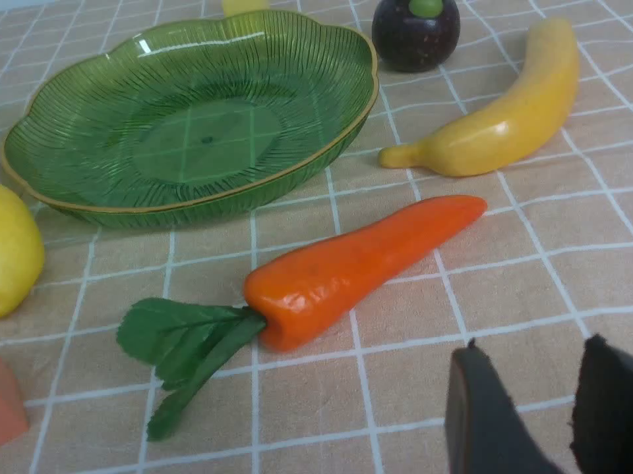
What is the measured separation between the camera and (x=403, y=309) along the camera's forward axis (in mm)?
284

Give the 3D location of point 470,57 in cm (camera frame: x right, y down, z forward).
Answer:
(11.4, -13.4, 45.3)

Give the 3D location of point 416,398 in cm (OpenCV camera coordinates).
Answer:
(4.1, 6.7, 24.9)

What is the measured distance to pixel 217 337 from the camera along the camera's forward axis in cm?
24.8

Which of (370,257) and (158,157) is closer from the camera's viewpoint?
(370,257)

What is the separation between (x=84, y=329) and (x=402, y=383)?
165 mm

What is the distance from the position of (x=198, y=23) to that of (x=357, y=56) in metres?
0.145

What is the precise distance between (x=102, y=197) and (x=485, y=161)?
23.9 centimetres

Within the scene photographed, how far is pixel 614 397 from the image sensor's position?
94 mm

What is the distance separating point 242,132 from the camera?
42.4 centimetres

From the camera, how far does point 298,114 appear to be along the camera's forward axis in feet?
1.406

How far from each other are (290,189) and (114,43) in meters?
0.339

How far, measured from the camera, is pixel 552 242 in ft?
0.991

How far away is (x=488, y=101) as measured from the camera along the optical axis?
1.332 feet

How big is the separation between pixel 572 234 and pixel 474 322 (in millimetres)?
75

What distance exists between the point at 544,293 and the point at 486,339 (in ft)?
0.126

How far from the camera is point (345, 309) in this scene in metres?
0.271

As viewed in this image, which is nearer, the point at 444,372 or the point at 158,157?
the point at 444,372

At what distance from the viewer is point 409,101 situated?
0.421 metres

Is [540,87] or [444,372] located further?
[540,87]

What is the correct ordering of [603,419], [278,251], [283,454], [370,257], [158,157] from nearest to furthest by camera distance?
[603,419] < [283,454] < [370,257] < [278,251] < [158,157]

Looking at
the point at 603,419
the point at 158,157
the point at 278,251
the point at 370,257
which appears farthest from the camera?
the point at 158,157

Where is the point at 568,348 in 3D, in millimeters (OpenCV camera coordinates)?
(106, 47, 255)
